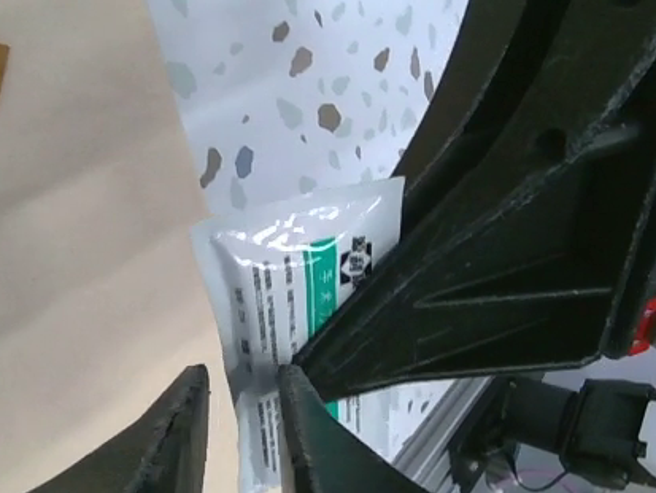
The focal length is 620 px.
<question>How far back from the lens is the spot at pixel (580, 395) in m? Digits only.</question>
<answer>0.560</answer>
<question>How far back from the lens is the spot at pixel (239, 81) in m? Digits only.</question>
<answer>0.295</answer>
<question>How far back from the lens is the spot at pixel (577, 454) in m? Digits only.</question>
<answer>0.538</answer>
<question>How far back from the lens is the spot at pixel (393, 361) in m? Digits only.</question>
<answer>0.150</answer>
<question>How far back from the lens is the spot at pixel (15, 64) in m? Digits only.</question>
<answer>0.206</answer>
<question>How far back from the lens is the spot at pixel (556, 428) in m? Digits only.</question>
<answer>0.561</answer>
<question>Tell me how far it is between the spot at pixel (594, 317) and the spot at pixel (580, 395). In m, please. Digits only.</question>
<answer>0.450</answer>
